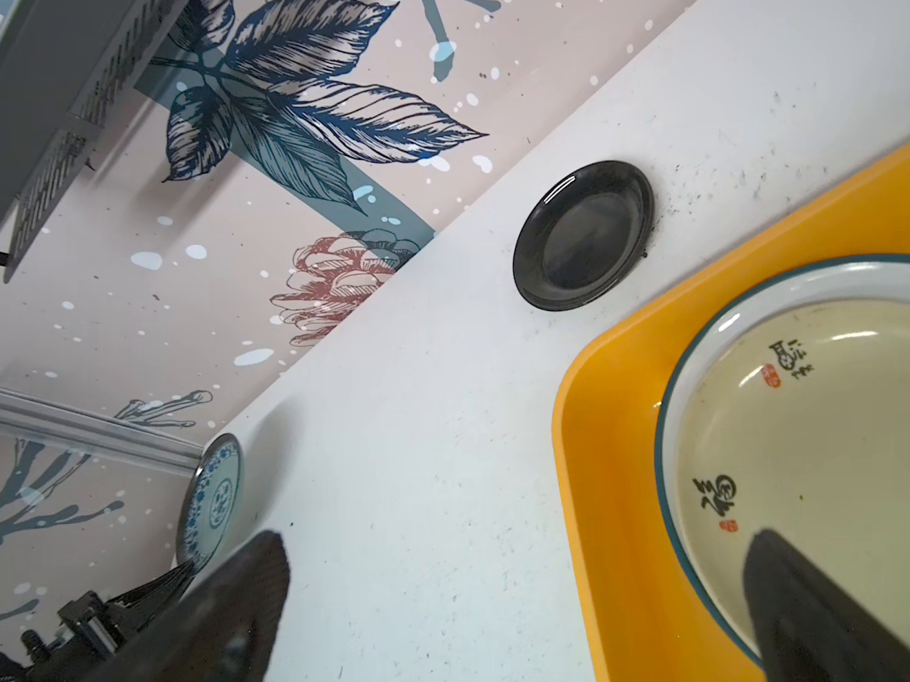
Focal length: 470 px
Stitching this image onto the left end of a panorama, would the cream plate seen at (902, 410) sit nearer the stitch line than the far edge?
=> yes
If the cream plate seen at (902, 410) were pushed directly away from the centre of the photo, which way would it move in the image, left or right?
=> right
